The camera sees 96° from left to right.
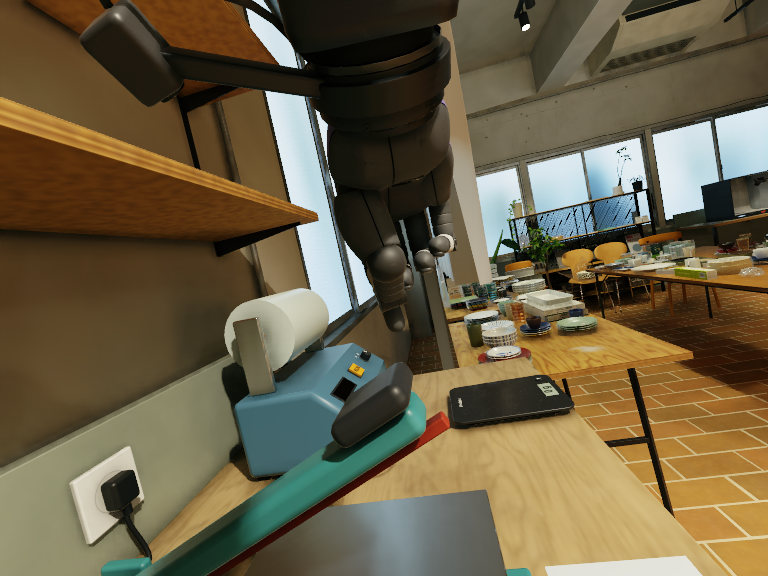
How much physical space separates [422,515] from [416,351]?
13.625 ft

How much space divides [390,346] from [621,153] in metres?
4.709

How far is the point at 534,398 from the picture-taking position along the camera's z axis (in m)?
0.670

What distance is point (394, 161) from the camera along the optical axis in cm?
16.7

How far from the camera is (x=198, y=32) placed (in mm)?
658

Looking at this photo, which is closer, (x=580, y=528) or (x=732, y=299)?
(x=580, y=528)

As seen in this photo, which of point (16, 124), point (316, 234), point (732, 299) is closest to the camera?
point (16, 124)

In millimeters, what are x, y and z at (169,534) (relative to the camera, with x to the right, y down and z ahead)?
(-328, 377, 528)

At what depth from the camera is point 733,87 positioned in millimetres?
4833

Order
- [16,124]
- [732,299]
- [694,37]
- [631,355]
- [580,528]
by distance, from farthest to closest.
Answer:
[694,37] > [732,299] > [631,355] > [580,528] > [16,124]

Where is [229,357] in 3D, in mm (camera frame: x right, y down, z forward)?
(-354, 159, 792)

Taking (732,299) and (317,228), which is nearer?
(317,228)

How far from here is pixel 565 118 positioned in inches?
202.75

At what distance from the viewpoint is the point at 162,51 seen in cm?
11.9

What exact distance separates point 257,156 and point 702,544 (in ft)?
6.797

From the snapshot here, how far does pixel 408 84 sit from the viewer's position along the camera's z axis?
0.133 m

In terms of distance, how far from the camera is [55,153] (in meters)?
0.282

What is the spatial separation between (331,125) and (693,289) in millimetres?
6029

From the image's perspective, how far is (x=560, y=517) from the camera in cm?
40.5

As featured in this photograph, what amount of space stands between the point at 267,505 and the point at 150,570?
0.144 metres

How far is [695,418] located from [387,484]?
2231mm

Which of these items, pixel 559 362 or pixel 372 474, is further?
pixel 559 362

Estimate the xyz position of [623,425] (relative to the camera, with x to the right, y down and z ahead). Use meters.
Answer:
(1.373, 0.788, 1.982)
